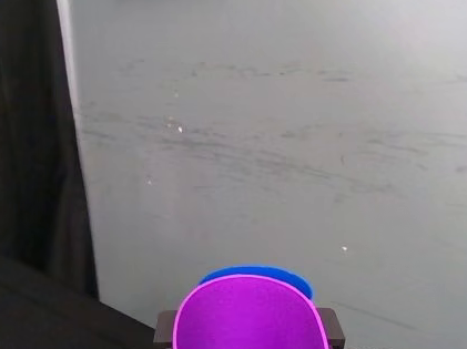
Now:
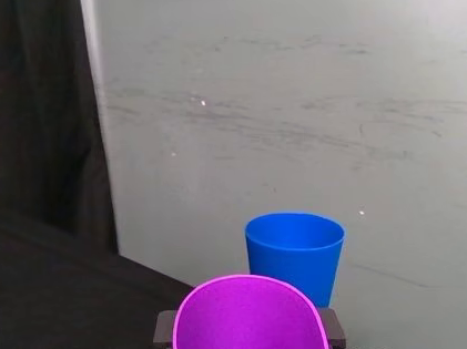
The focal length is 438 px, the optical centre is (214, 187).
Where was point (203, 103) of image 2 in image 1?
[180, 129]
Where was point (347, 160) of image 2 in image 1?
[329, 192]
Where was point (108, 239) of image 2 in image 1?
[82, 269]
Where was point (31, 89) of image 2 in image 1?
[1, 112]
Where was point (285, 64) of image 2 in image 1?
[264, 91]
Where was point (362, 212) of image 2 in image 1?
[345, 247]
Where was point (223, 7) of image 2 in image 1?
[200, 31]
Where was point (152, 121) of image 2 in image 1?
[128, 147]
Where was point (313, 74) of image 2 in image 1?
[292, 102]
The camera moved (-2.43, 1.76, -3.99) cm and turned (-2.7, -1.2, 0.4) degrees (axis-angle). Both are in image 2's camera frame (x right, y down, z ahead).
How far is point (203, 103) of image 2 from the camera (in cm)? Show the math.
Same point in image 1: (180, 129)
Lens distortion: small
Corrected for the turn = (180, 129) rotated by (2.7, 1.2, -0.4) degrees = (189, 108)
Shift in x = 189 - 203 = -14 px
Pixels from centre = 189 - 214 = -25 px
Depth = (focal length * move right - pixels from centre * move ahead) / shift = (438 * (-2.43) - (-25) * (-3.99)) / (-14) = (-1064.34 - 99.75) / (-14) = -1164.09 / (-14) = 83.1 cm
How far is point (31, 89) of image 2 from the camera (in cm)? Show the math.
Same point in image 1: (1, 112)
Lens distortion: small
Corrected for the turn = (1, 112) rotated by (2.7, 1.2, -0.4) degrees = (10, 93)
Shift in x = 10 - 31 = -21 px
Pixels from centre = 10 - 214 = -204 px
Depth = (focal length * move right - pixels from centre * move ahead) / shift = (438 * (-2.43) - (-204) * (-3.99)) / (-21) = (-1064.34 - 813.96) / (-21) = -1878.3 / (-21) = 89.4 cm
